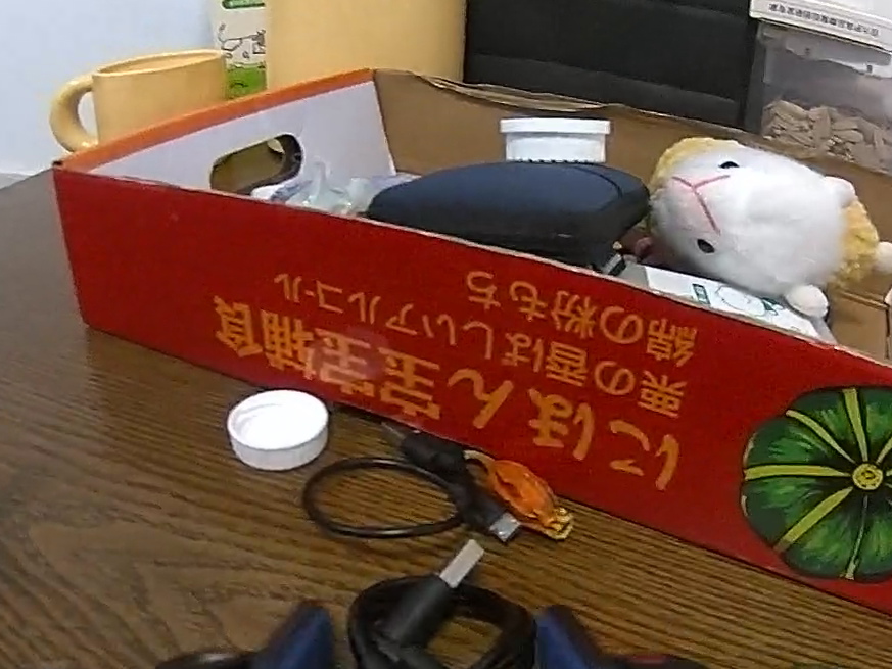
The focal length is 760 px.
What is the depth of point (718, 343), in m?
0.163
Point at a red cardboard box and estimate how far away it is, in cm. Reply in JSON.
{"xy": [536, 360], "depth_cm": 19.2}
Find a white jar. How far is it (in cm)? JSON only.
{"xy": [554, 138], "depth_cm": 25.7}
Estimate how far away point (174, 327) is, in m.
0.262
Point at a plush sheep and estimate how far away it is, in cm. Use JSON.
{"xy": [751, 206], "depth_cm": 21.2}
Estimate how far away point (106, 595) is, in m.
0.179
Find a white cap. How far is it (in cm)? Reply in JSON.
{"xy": [278, 429], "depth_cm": 22.4}
